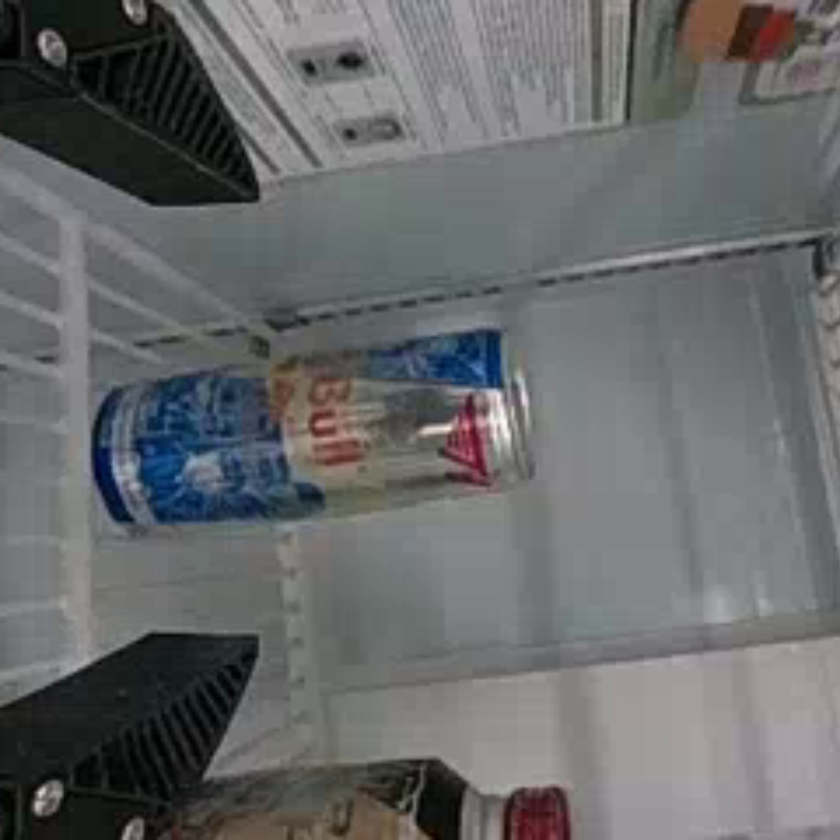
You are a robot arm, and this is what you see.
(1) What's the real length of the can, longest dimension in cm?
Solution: 13.1 centimetres.
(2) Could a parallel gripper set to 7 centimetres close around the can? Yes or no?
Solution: Yes.
